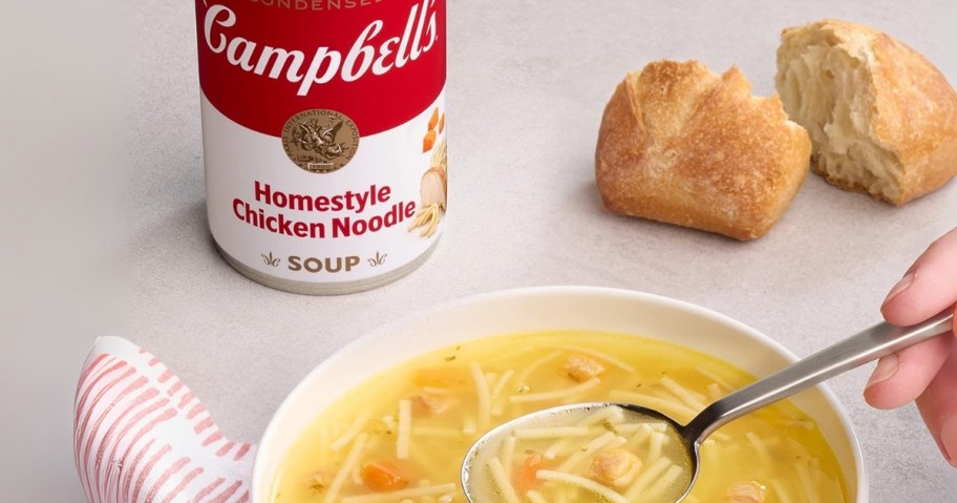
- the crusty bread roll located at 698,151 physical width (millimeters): 61
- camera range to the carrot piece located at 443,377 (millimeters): 525
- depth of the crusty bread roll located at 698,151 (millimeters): 615
